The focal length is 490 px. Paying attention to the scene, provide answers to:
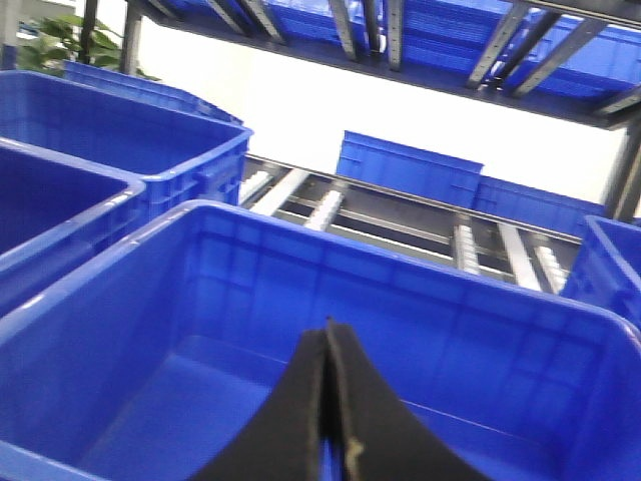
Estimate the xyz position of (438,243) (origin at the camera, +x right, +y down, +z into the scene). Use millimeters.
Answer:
(233, 26, 1005)

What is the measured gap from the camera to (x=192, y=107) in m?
1.40

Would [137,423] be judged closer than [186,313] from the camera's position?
Yes

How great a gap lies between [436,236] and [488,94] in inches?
27.29

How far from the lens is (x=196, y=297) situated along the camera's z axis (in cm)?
50.3

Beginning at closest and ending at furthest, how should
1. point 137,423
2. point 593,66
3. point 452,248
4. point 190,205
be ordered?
point 137,423 < point 190,205 < point 452,248 < point 593,66

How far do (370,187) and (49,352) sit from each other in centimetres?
78.0

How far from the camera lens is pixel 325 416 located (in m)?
0.09

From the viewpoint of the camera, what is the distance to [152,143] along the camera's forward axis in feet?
2.59

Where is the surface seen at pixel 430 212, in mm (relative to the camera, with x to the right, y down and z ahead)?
(216, -36, 1001)

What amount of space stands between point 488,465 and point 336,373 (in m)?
0.42

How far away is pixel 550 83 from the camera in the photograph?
136.4cm

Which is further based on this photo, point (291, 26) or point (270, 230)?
point (291, 26)

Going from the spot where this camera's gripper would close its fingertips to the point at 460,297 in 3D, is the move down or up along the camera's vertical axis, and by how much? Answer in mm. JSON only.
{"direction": "down", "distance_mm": 28}

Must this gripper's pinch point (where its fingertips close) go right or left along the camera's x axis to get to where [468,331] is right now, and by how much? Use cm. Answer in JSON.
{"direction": "right", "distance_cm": 13.1}

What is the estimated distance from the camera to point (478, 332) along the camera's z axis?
451 millimetres

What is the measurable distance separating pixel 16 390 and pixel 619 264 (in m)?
0.56

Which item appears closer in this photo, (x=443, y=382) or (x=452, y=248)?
(x=443, y=382)

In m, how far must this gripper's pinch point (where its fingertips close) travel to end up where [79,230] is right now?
0.33

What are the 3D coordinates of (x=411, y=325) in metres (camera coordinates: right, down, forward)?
(0.082, 0.089, 0.463)

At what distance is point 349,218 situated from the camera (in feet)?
3.42

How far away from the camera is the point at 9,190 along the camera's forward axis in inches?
20.14

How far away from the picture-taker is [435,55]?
1405mm

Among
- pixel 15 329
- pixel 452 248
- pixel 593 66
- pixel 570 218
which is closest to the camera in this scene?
pixel 15 329

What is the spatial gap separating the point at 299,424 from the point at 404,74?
5.133 ft

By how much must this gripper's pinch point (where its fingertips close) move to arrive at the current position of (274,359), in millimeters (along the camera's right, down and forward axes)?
(-52, 102, 393)

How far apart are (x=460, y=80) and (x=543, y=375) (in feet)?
4.01
